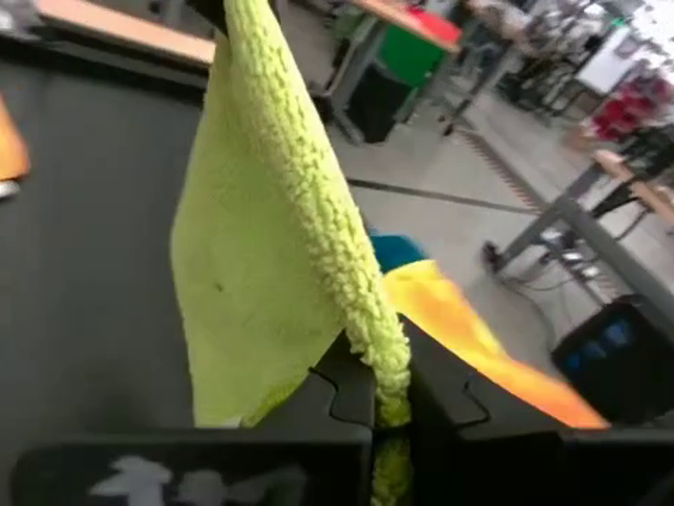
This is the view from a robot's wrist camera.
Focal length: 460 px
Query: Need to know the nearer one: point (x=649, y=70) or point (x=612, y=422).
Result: point (x=612, y=422)
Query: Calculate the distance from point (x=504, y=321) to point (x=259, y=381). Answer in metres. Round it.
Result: 2.0
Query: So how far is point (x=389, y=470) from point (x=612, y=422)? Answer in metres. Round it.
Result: 2.1
